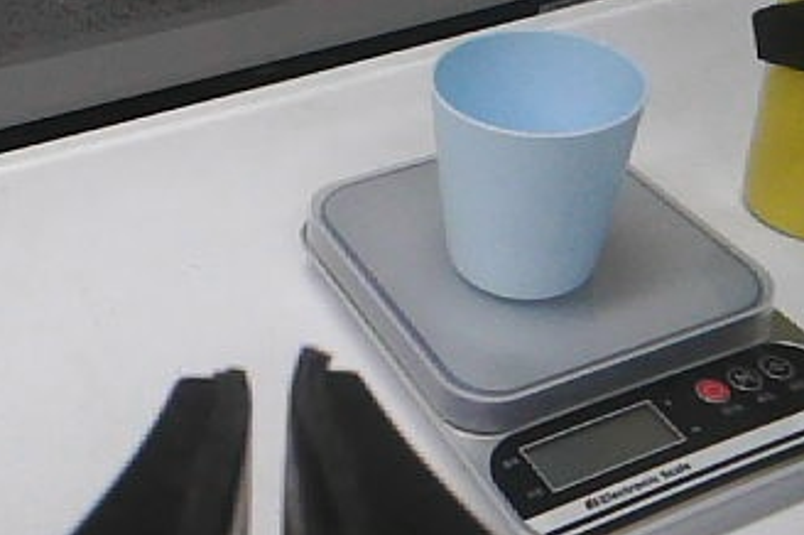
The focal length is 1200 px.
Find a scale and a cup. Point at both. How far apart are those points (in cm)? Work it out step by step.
Scale: pixel (628, 406), depth ≈ 42.9 cm
Cup: pixel (535, 106), depth ≈ 46.0 cm
Difference across the image ≈ 11.1 cm
Depth difference = 46.0 - 42.9 = 3.1 cm
Straight-line distance = √(difference across the image² + depth difference²) = √(11.1² + 3.1²) = 11.5 cm
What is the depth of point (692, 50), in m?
0.686
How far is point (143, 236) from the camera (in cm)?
56.5
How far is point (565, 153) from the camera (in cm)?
40.1
